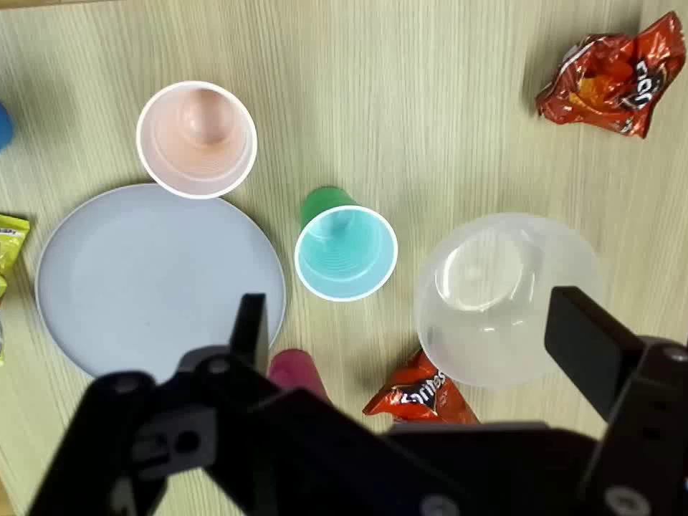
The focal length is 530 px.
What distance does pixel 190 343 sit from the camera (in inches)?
23.54

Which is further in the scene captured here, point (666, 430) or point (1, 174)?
point (1, 174)

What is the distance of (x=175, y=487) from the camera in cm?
69.4

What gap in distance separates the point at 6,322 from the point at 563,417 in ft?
2.373

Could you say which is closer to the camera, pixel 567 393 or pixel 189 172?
pixel 189 172

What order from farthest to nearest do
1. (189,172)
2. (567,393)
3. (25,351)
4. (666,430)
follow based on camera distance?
(567,393), (25,351), (189,172), (666,430)

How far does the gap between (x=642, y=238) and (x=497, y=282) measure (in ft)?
0.585

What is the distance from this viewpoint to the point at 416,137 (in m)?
0.552

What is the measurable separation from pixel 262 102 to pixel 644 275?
505mm

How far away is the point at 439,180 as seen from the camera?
22.66 inches

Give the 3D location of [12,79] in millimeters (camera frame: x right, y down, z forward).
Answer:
(-307, -166, 468)

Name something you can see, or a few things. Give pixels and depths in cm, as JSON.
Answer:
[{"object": "table", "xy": [441, 108], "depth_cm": 54.4}]

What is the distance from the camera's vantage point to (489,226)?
23.55 inches

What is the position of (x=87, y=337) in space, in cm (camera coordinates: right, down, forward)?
(-28.9, 8.9, 57.5)

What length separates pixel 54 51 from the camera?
0.465 meters

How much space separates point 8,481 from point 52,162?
43.1cm

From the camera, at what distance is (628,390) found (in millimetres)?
102

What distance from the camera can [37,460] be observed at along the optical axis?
25.21 inches
